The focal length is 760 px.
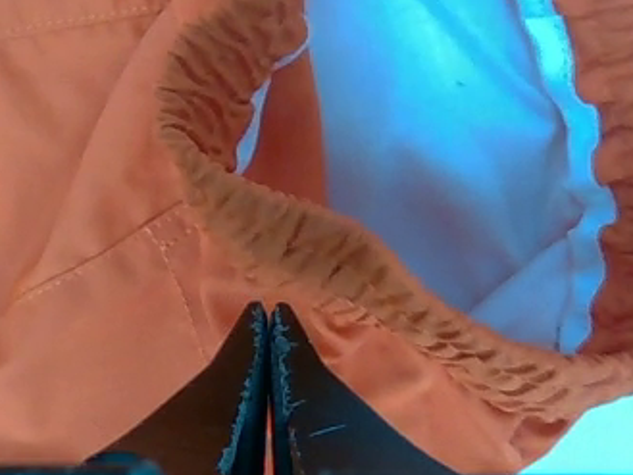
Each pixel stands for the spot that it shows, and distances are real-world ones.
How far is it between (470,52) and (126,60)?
0.10 metres

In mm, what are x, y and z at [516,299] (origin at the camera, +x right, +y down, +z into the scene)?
(57, 17, 217)

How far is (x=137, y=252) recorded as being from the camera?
22.1cm

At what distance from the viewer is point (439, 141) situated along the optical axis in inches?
8.40

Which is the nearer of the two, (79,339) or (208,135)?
(208,135)

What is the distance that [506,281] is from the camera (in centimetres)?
22.0

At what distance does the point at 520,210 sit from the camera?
8.56 inches

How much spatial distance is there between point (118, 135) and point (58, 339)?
0.228 ft

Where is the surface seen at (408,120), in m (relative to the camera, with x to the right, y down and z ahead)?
(0.025, -0.033, 0.211)

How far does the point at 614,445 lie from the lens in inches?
9.97

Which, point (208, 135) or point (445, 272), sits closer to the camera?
point (208, 135)

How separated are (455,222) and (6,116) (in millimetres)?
135

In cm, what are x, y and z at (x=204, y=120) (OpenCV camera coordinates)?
(-2.6, -2.7, 17.1)

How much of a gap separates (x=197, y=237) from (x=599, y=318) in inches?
4.53

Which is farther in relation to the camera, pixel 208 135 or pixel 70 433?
pixel 70 433

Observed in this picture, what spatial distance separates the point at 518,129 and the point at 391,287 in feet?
0.24

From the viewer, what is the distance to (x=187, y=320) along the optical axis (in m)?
0.23

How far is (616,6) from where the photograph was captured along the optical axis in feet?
0.61

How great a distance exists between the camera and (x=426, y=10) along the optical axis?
0.661 ft

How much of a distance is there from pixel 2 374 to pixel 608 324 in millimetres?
183

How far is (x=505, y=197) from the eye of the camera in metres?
0.22
